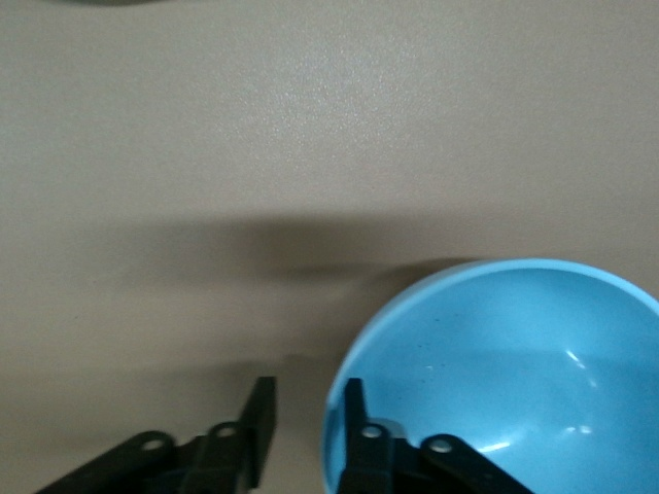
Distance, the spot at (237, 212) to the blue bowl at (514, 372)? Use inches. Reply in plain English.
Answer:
Straight-line distance, the spot at (237, 212) to the blue bowl at (514, 372): 5.6 inches.
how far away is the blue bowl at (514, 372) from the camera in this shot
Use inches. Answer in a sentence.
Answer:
The blue bowl at (514, 372) has a depth from the camera of 7.0 inches.
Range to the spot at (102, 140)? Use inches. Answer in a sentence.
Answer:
Relative to the camera, the spot at (102, 140) sits at a depth of 6.6 inches.
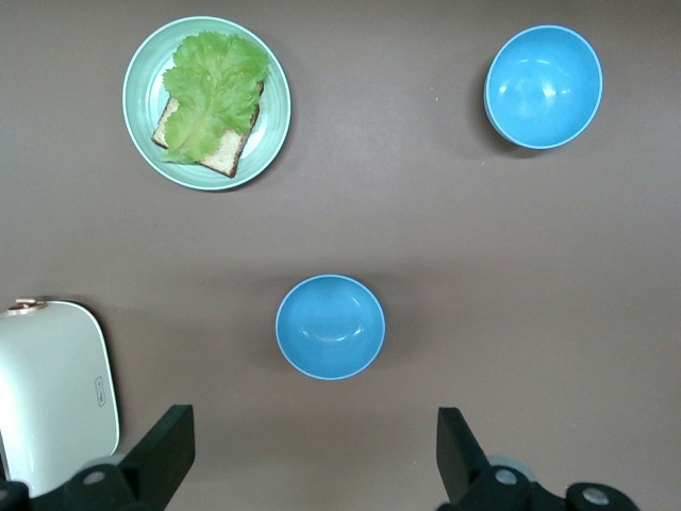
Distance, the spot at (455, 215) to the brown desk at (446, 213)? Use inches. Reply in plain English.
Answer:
Straight-line distance, the spot at (455, 215) to the brown desk at (446, 213): 0.5 inches.
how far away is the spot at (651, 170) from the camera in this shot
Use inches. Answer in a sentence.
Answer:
The spot at (651, 170) has a depth from the camera of 20.9 inches.
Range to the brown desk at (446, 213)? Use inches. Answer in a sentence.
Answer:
Relative to the camera, the brown desk at (446, 213) sits at a depth of 21.2 inches.
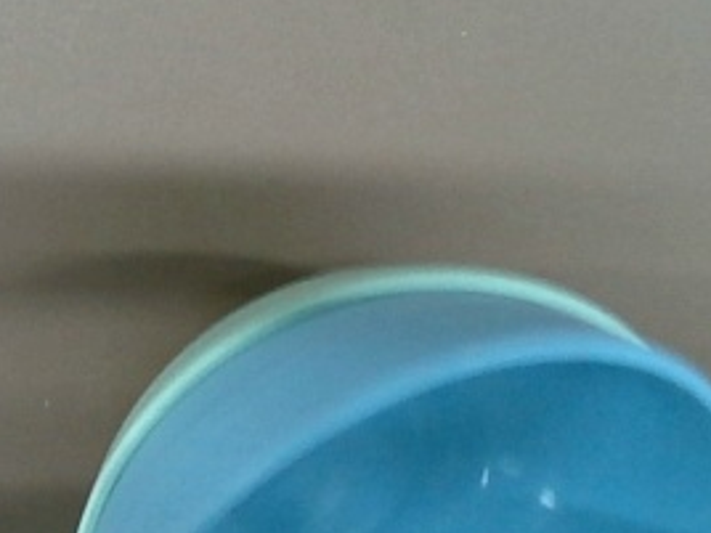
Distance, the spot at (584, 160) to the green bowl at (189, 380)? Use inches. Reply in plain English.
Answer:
Straight-line distance, the spot at (584, 160) to the green bowl at (189, 380): 4.6 inches.
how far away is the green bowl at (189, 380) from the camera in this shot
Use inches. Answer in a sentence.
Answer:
The green bowl at (189, 380) has a depth from the camera of 7.5 inches.
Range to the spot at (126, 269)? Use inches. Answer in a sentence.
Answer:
Relative to the camera, the spot at (126, 269) sits at a depth of 9.0 inches.
